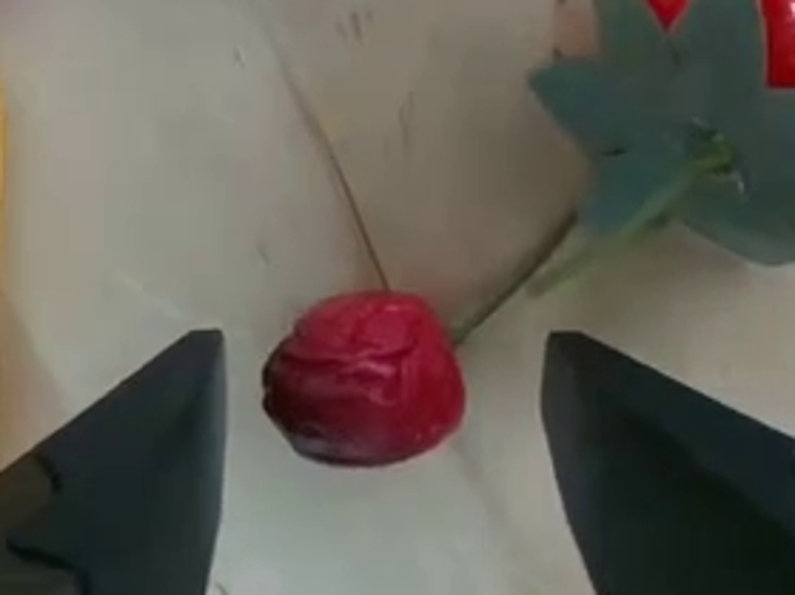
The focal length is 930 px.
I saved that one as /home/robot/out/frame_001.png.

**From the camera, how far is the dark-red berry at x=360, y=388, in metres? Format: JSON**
{"estimate_m": 0.10}

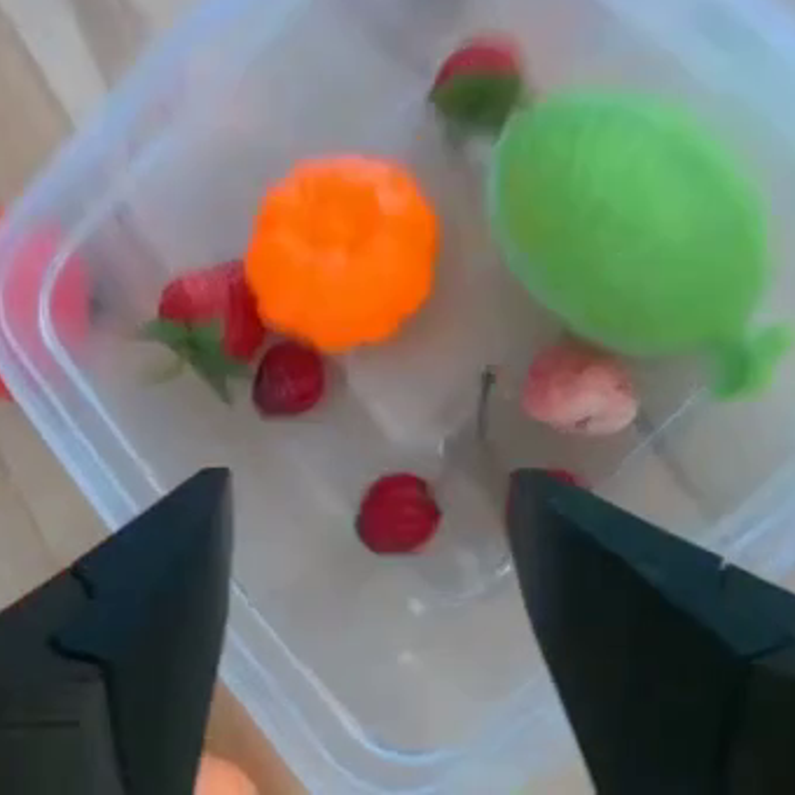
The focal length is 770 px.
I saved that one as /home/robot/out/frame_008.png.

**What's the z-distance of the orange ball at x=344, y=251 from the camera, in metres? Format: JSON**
{"estimate_m": 0.19}

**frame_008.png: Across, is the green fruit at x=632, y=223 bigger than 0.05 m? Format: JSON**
{"estimate": true}

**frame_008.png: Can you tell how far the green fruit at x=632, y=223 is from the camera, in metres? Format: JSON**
{"estimate_m": 0.16}

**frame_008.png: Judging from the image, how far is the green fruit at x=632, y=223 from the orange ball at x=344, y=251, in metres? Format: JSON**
{"estimate_m": 0.07}

